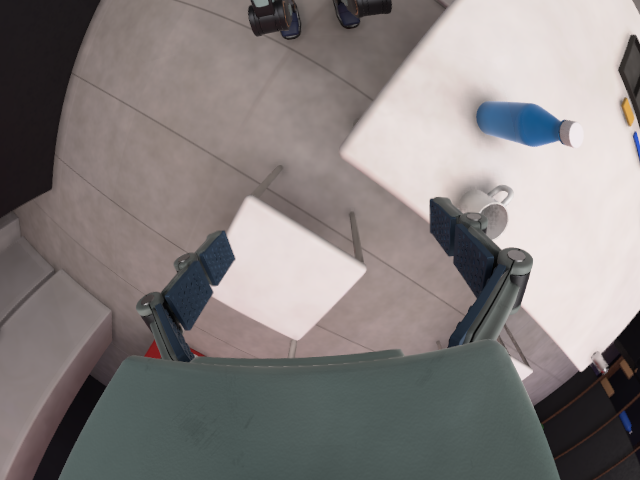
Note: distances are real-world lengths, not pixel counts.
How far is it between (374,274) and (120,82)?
1.76 metres

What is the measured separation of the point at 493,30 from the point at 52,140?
2.23 metres

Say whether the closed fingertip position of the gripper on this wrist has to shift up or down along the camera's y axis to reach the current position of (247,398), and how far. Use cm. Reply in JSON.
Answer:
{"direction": "down", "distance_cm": 3.5}

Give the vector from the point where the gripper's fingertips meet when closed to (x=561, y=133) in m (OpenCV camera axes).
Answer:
(0.259, -0.110, 0.010)

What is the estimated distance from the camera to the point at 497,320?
0.229ft

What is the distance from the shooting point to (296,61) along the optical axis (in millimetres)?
916

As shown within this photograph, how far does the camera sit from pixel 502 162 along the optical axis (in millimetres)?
376

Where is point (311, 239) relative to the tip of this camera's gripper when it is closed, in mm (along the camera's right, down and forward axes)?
(-29, 5, 594)

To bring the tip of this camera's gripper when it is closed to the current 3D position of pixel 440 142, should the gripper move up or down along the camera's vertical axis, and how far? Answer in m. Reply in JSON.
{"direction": "up", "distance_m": 0.152}

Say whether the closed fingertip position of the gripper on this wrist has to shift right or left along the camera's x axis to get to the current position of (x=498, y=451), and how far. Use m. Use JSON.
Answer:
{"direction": "right", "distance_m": 0.021}

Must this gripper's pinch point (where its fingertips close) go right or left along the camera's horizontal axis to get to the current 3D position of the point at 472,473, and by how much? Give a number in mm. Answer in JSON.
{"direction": "right", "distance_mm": 17}

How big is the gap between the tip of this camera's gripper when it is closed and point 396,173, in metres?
0.28

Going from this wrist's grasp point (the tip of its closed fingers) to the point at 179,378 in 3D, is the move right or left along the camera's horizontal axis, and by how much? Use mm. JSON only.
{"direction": "left", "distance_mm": 34}

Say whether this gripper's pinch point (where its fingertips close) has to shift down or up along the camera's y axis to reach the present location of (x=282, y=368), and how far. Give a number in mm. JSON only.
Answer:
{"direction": "down", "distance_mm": 32}

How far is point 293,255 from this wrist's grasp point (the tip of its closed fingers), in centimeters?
62.9

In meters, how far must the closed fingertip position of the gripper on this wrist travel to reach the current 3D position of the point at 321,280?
0.67

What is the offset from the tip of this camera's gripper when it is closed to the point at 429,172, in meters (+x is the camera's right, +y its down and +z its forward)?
(0.178, -0.106, 0.228)

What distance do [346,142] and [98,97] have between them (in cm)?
156.2

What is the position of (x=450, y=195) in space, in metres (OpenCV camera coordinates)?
(0.229, -0.078, 0.414)

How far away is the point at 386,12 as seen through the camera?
48.5 cm
